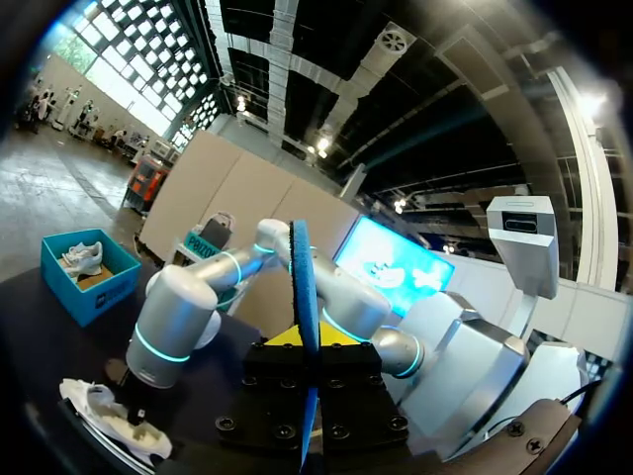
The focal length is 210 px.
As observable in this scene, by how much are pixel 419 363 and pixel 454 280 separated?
8.445ft

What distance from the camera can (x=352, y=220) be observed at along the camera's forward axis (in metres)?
2.250

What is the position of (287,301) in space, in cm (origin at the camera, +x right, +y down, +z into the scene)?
(-30.9, 65.9, 226.6)

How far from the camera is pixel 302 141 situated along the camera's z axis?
7146 mm

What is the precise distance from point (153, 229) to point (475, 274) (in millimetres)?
4180

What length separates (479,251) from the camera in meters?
5.366

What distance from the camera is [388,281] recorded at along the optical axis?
1.809 meters

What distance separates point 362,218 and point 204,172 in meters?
1.933

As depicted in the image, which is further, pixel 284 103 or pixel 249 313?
pixel 284 103

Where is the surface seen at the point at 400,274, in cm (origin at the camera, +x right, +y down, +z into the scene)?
(76.7, 29.1, 176.6)

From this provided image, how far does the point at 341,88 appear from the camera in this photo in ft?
12.677

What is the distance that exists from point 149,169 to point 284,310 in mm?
3731

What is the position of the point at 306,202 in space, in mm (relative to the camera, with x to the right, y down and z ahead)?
(-96, -435, 2249)

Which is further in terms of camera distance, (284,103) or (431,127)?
(284,103)

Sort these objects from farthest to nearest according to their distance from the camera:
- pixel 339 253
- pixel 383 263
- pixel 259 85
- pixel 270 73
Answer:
pixel 259 85
pixel 270 73
pixel 339 253
pixel 383 263

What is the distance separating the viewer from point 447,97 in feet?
9.292

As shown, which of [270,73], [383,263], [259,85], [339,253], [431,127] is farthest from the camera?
[259,85]

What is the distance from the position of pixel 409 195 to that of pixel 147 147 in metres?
7.952

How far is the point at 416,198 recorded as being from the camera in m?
6.274

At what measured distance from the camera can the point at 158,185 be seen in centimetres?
318.5

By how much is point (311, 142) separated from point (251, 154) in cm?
541.0

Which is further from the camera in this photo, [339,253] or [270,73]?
[270,73]

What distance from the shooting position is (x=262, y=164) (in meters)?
2.255
